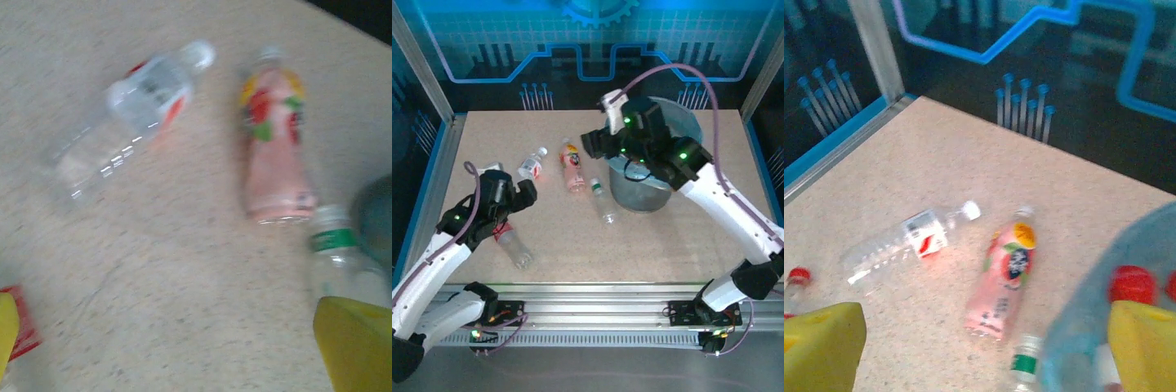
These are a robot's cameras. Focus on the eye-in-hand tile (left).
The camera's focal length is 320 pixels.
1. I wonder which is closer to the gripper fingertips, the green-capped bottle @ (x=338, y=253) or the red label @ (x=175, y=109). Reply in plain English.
The red label is the closer one.
